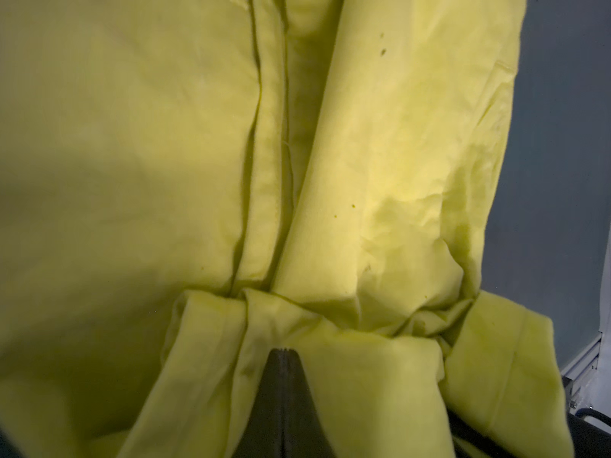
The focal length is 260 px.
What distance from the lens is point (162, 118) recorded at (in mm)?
81

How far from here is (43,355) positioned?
0.076 meters

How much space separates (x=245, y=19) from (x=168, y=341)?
11.3cm

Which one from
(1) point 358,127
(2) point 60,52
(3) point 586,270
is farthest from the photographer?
(3) point 586,270

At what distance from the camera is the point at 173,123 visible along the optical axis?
83 millimetres

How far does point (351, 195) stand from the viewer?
107 millimetres

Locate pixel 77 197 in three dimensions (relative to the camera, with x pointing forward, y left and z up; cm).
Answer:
(7.4, 7.1, 0.9)

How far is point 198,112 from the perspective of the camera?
3.40 inches

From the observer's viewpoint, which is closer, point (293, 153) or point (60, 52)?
point (60, 52)

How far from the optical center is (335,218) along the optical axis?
0.107 m

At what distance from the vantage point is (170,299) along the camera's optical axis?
94 millimetres

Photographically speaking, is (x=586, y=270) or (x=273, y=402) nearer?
(x=273, y=402)

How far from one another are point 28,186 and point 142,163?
0.031 m

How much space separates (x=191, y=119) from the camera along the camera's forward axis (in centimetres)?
8.6

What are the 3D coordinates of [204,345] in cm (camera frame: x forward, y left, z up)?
(8.6, 3.5, -3.7)

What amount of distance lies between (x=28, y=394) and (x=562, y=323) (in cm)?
56.9

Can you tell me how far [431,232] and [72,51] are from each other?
0.170m
